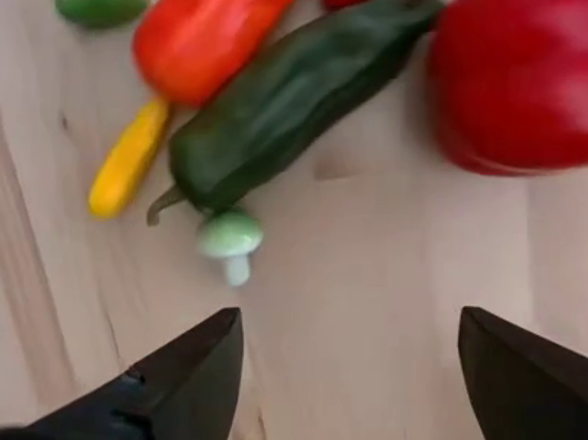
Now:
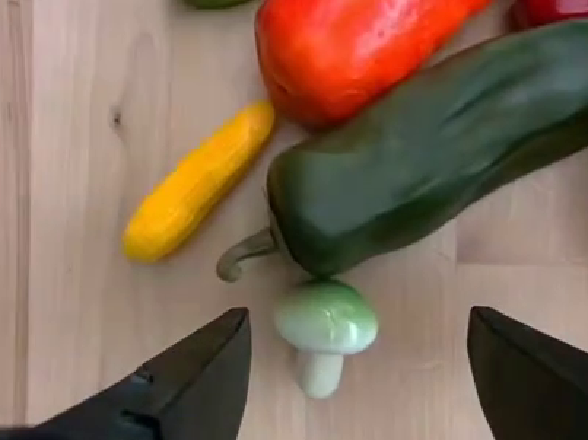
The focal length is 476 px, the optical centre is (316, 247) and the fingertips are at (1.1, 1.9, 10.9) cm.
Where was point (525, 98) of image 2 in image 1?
[321, 70]
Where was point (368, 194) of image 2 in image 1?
[228, 156]
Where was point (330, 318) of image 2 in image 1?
[231, 235]
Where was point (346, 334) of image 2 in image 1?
[243, 243]
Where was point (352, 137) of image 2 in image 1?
[209, 121]
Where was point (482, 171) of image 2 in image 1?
[301, 125]
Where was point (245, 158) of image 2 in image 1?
[156, 136]
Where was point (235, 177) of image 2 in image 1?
[153, 149]
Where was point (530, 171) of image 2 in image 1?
[345, 112]
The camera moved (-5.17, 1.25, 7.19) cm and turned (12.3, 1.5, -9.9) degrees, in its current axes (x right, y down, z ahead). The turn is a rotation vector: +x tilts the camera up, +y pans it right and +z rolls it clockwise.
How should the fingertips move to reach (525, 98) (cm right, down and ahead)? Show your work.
Match in image 1: (321, 70)
Lens distortion: small
Without the rotation = (321, 70) rotated by (-12.3, -1.5, 9.9) degrees = (329, 181)
Disparity in x = 329 - 525 = -196 px
Pixels from centre = 329 - 316 = 13 px
Depth = (focal length · move right - pixels from centre · move ahead) / disparity = (476 · (-5.17) - 13 · 7.19) / (-196) = (-2460.92 - 93.47) / (-196) = -2554.39 / (-196) = 13.0 cm
Right of the camera = (x - centre x) · depth / focal length = (525 - 316) · 13.0 / 476 = 5.7 cm
Down from the camera = (y - centre y) · depth / focal length = (98 - 247) · 13.0 / 476 = -4.1 cm
From the fingertips = (right, down, depth) - fingertips = (5.7, -4.1, 13.0) - (1.1, 1.9, 10.9) = (4.6, -6.0, 2.1) cm
Would closing now pinch that exact spot? no
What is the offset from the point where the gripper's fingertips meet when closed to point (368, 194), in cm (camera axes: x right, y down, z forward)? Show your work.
Match in image 1: (228, 156)
Lens distortion: small
Without the rotation = (228, 156) rotated by (-12.3, -1.5, 9.9) degrees = (225, 244)
Disparity in x = 225 - 368 = -143 px
Pixels from centre = 225 - 316 = -91 px
Depth = (focal length · move right - pixels from centre · move ahead) / disparity = (476 · (-5.17) - (-91) · 7.19) / (-143) = (-2460.92 - (-654.29)) / (-143) = -1806.63 / (-143) = 12.6 cm
Right of the camera = (x - centre x) · depth / focal length = (368 - 316) · 12.6 / 476 = 1.4 cm
Down from the camera = (y - centre y) · depth / focal length = (194 - 247) · 12.6 / 476 = -1.4 cm
From the fingertips = (right, down, depth) - fingertips = (1.4, -1.4, 12.6) - (1.1, 1.9, 10.9) = (0.3, -3.3, 1.7) cm
Would closing now pinch that exact spot? no
